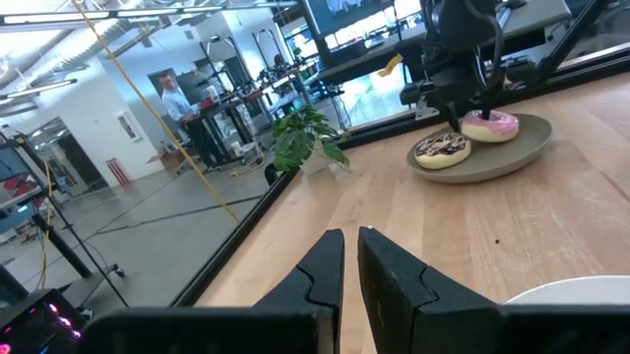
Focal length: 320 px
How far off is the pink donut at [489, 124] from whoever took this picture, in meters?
Its depth is about 0.454m.
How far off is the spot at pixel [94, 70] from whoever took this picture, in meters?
Its depth is about 4.720m.
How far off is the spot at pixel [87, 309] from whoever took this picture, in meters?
Its depth is about 2.421m.
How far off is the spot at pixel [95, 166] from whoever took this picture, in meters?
Its depth is about 4.998m.
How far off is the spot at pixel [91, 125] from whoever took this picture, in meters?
Its depth is about 4.876m.
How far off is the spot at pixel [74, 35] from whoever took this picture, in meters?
Its depth is about 4.439m.
